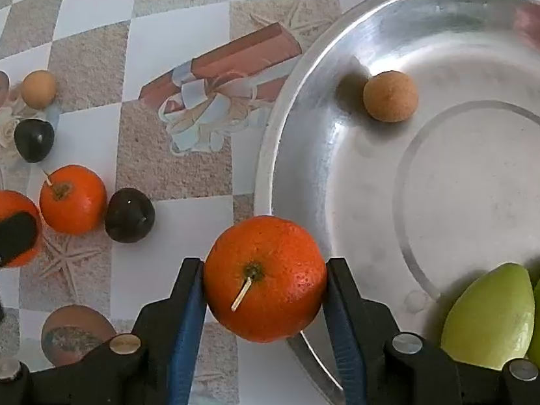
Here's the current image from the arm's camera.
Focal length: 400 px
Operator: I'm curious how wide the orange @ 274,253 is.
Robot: About 3 centimeters.
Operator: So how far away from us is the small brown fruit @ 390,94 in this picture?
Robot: About 18 centimeters.
